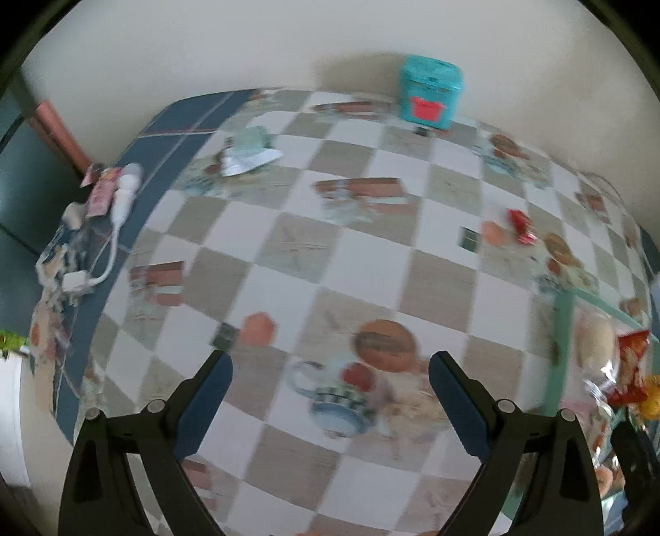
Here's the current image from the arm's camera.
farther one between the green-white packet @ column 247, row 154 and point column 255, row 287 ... green-white packet @ column 247, row 154
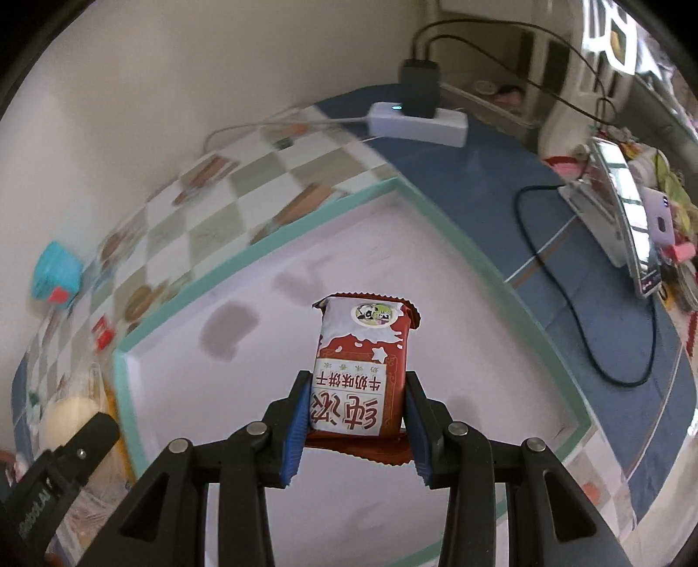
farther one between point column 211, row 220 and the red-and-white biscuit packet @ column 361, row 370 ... point column 211, row 220
